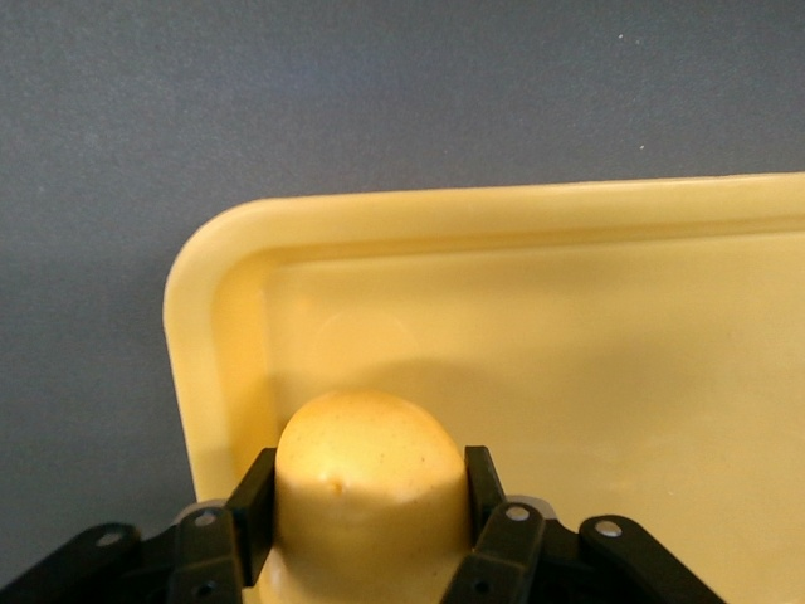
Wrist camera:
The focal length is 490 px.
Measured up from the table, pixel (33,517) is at 0.0 centimeters.
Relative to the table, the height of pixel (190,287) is 2.9 centimeters.
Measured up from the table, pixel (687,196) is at 2.8 centimeters.
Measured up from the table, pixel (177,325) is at 3.0 centimeters.
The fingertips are 3.8 centimeters off the table.
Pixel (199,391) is 2.9 centimeters above the table.
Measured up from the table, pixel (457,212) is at 3.0 centimeters.
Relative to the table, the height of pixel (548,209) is 3.1 centimeters.
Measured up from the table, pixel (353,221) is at 3.0 centimeters.
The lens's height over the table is 18.1 centimeters.
